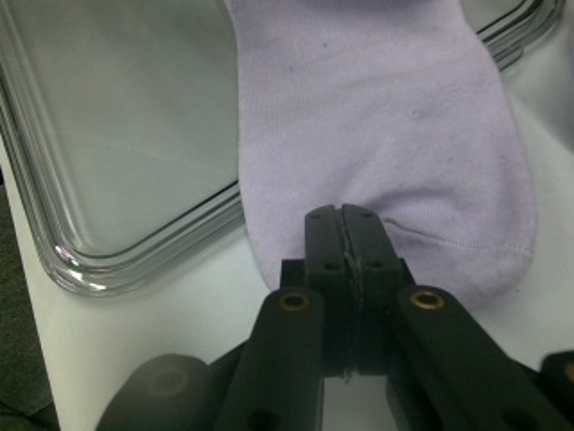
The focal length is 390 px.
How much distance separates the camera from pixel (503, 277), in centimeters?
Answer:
8.5 cm
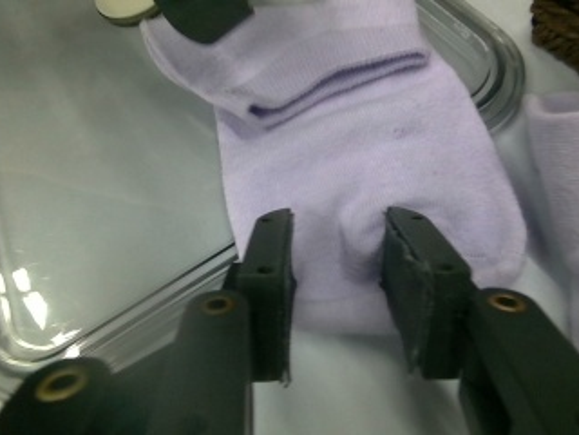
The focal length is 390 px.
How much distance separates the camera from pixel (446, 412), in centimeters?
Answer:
9.5 cm
